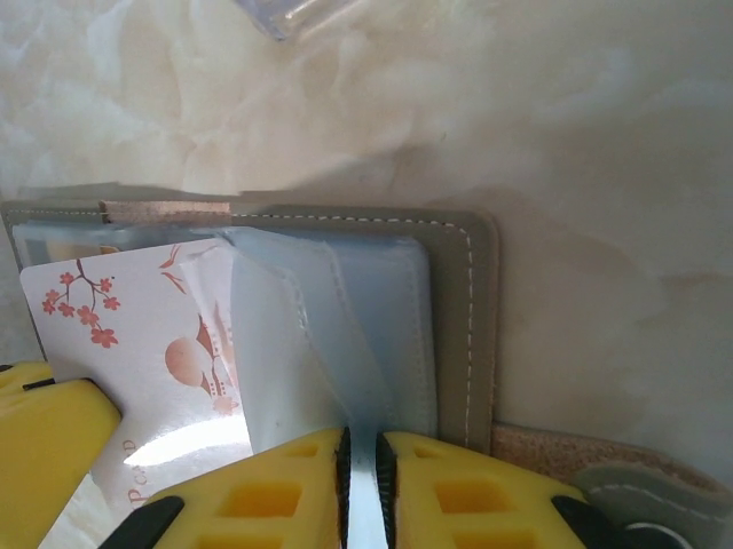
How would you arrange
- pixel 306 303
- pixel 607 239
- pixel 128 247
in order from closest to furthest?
pixel 607 239, pixel 306 303, pixel 128 247

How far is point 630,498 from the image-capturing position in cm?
7.6

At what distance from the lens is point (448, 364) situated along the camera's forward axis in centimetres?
8.5

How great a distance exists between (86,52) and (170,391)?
0.088m

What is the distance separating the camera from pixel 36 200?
0.479ft

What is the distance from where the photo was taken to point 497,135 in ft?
0.230

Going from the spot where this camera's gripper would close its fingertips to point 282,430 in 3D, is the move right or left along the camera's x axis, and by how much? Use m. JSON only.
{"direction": "left", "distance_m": 0.020}

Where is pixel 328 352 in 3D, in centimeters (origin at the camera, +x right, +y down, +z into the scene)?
(-0.8, 1.5, 9.0)

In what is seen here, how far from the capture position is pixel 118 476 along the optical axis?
0.126 m

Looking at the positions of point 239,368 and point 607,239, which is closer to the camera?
point 607,239

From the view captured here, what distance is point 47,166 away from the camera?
0.137m

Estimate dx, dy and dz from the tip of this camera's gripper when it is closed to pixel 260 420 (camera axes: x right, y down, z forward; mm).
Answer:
(-25, -2, 11)

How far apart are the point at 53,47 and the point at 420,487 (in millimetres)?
141

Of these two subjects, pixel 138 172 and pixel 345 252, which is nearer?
pixel 345 252

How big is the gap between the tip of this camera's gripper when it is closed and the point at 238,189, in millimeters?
63

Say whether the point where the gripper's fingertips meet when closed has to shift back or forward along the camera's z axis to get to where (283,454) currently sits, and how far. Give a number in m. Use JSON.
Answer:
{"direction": "back", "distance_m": 0.017}

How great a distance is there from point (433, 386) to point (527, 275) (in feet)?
0.092

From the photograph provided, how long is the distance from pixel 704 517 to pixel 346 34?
99mm

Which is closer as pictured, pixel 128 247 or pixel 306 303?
pixel 306 303

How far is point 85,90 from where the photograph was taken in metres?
0.118

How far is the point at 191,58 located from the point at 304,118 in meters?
0.032

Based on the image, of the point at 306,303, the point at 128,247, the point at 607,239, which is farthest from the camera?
the point at 128,247

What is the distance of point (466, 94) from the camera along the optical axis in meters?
0.071

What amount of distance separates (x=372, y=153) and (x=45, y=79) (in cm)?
10.6

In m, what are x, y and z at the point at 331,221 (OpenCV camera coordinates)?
(-0.007, -0.012, 0.090)

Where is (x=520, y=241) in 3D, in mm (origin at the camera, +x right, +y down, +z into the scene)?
(25, -6, 73)

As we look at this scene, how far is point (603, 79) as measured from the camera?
0.201ft
